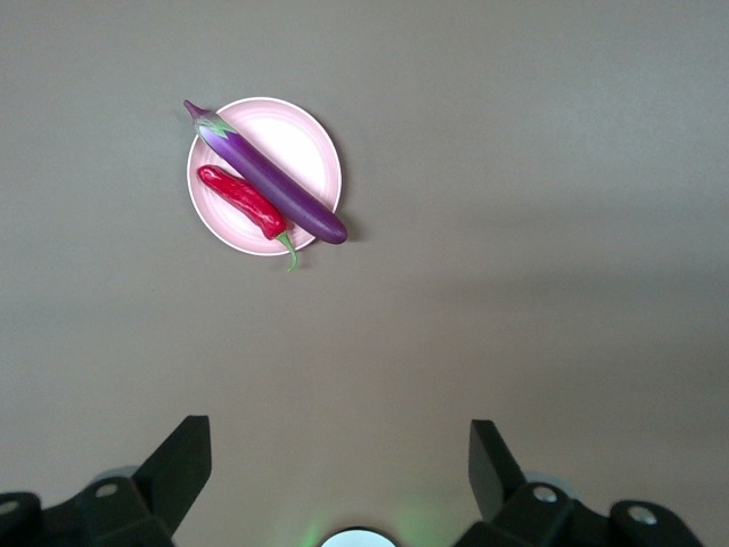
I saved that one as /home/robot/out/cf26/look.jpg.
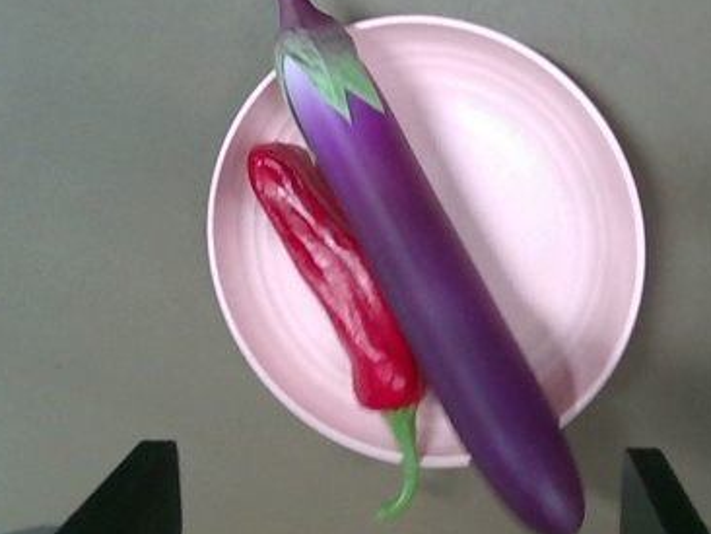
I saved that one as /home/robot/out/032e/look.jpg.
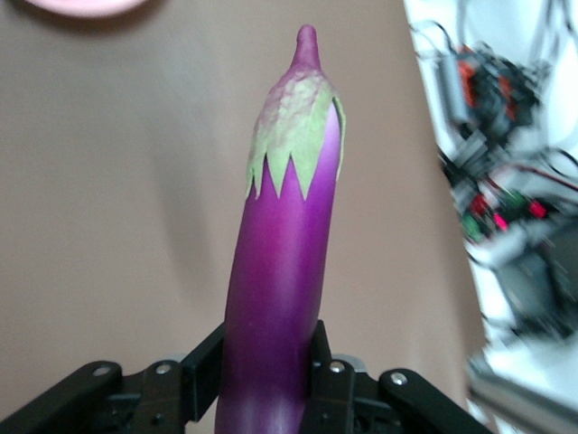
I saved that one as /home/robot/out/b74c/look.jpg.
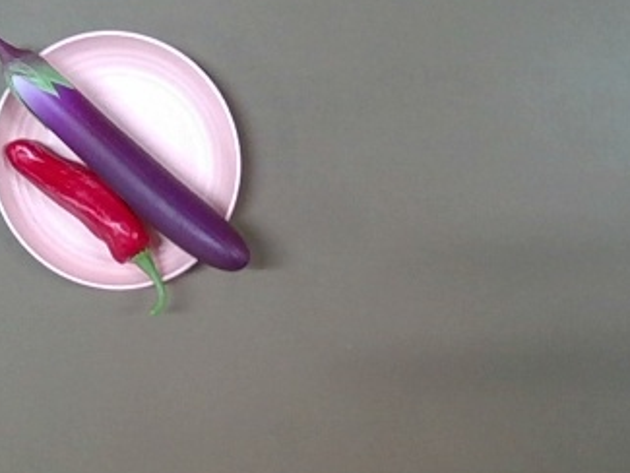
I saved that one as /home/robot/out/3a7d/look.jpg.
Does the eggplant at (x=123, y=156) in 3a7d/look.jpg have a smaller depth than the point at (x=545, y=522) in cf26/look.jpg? nope
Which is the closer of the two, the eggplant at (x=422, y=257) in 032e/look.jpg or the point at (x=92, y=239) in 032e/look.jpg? the eggplant at (x=422, y=257) in 032e/look.jpg
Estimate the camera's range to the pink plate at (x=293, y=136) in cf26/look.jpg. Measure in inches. 22.4 in
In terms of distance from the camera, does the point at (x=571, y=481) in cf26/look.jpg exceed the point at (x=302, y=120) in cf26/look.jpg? yep
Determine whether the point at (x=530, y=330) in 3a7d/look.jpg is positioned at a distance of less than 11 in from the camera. nope
